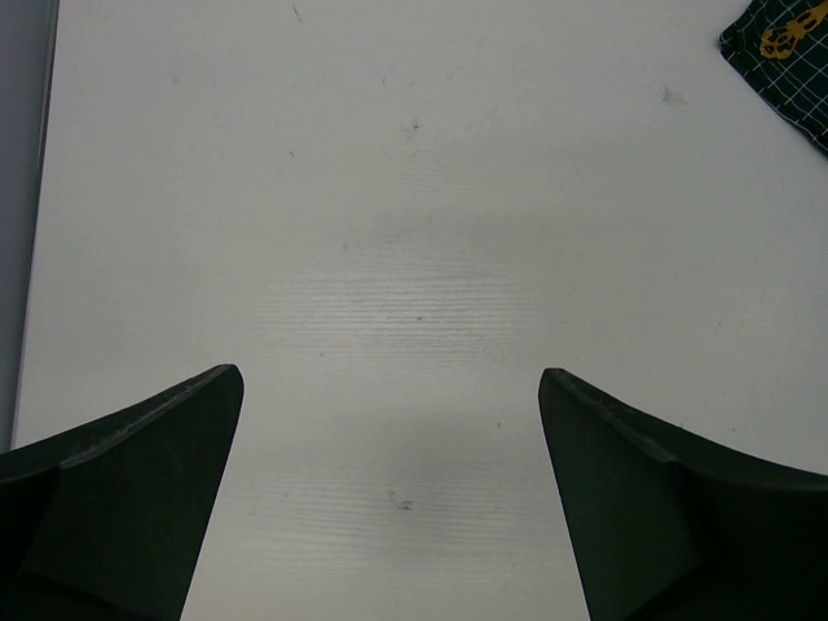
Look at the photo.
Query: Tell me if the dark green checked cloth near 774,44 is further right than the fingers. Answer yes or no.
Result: yes
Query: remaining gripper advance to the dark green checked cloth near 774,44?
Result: 31.2 cm
